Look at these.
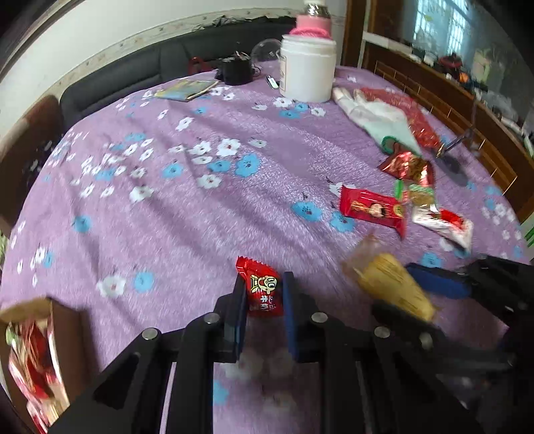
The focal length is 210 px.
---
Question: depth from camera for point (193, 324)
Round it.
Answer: It's 7 cm away.

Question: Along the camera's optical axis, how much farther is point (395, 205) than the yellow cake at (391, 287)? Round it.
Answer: The gap is 3 cm.

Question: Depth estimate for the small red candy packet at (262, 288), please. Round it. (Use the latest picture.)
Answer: 11 cm, roughly.

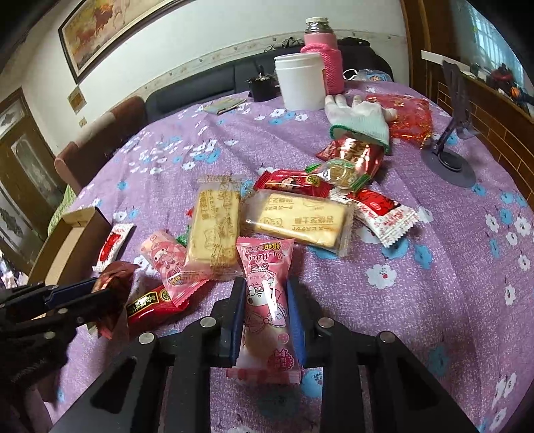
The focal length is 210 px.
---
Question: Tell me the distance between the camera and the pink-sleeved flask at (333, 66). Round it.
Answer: Depth: 29 cm.

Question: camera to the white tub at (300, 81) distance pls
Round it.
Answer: About 26 cm.

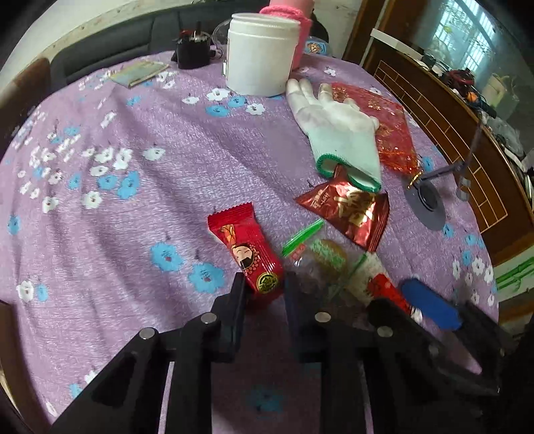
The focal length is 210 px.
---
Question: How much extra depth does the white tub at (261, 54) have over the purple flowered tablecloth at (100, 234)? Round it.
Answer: Something like 5 cm.

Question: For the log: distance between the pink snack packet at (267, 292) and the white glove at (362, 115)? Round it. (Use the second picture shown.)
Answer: roughly 25 cm

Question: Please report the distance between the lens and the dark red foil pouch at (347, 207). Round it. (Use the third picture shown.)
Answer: Estimated at 14 cm.

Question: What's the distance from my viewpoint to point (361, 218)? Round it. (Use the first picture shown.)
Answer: Approximately 16 cm.

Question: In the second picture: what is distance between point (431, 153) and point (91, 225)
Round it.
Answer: Looks like 45 cm.

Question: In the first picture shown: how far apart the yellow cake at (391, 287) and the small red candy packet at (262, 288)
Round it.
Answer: It's about 9 cm.

